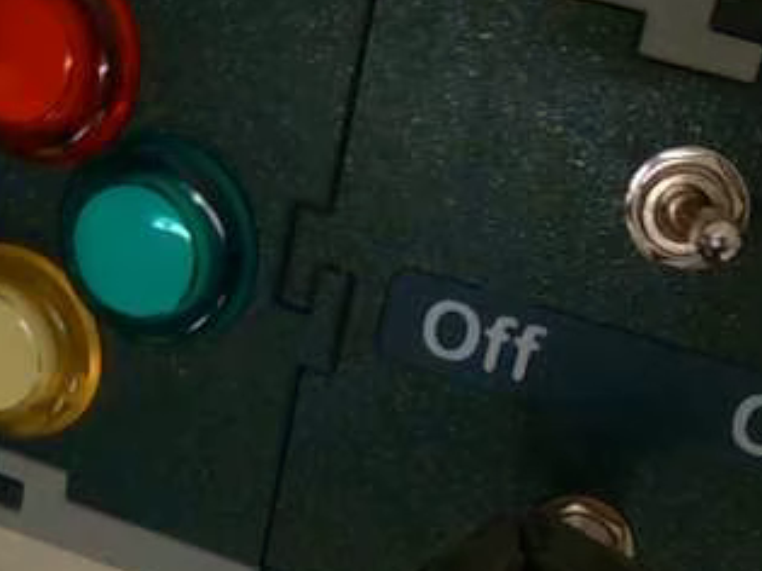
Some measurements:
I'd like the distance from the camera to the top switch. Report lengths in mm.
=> I'd say 142 mm.
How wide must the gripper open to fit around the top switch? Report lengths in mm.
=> 17 mm
